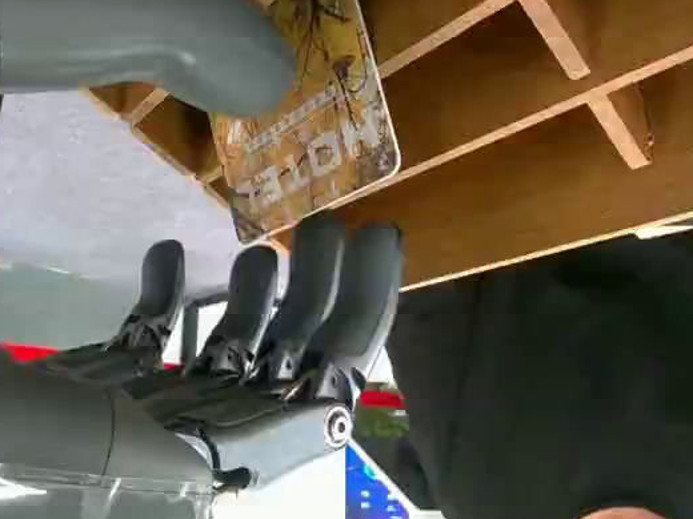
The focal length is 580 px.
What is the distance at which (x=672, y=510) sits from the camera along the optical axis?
0.614 meters

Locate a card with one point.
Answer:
(309, 100)

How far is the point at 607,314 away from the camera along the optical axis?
701 millimetres

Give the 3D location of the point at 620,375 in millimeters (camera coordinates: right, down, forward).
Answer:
(306, 132, 674)

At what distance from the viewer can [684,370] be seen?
2.206 ft

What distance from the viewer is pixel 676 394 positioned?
2.175 feet

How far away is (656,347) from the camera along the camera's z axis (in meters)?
0.683

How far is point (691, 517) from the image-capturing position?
61.2 centimetres

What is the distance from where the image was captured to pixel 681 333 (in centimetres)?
68.8

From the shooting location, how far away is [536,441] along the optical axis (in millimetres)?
670
